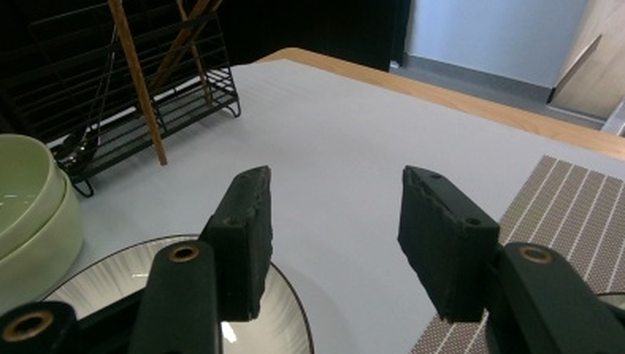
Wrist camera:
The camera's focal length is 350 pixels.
- Which is closest to the camera between the point at (345, 205) and the point at (567, 53)?
- the point at (345, 205)
- Can you tell how far the point at (346, 15) is from the camera? No need to be exact.
- roughly 57 in
- How far from the camera would you say the point at (95, 200) is? No need to be exact.
- roughly 13 in
- I'd like the distance from the camera to the point at (192, 211). No need to be exact.
- roughly 12 in
- Tell me which of the point at (381, 326) and the point at (516, 332) sits nearer to the lens.
- the point at (516, 332)
- What's the 3D distance the point at (346, 15) to the point at (516, 332)? No need to be exact.
- roughly 62 in
